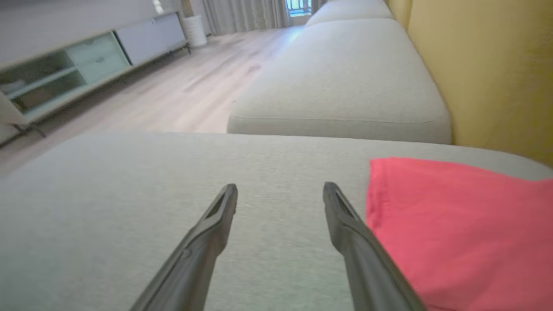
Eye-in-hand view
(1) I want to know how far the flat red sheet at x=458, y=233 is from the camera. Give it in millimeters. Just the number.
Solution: 170
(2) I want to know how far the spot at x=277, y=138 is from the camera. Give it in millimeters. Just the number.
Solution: 412
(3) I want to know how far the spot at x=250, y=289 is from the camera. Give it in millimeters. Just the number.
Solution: 197
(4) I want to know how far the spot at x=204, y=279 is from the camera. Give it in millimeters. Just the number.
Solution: 67
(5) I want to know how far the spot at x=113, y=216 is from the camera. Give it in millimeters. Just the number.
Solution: 288
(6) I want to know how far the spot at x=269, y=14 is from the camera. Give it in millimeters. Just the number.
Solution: 3147
